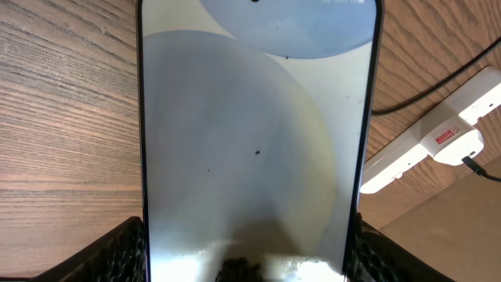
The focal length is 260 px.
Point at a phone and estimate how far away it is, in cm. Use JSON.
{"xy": [256, 66], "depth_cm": 7.5}
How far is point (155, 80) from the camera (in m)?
0.079
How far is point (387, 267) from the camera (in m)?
0.069
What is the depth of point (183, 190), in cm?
8.9
